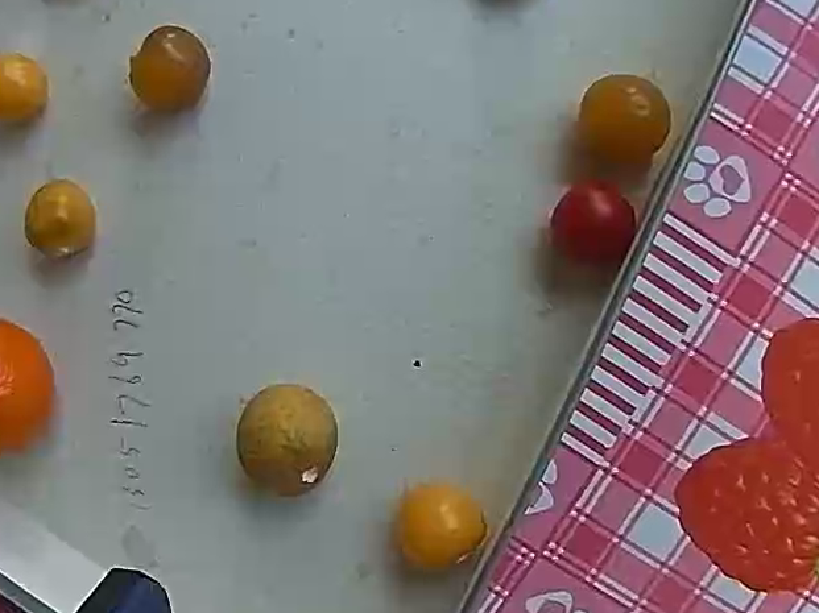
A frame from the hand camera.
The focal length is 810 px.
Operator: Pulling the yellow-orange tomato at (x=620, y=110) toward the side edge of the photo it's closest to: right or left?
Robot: Right.
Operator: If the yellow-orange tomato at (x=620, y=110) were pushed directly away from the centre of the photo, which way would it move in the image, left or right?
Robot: Right.
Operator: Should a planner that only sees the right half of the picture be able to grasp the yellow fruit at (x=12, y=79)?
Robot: No.
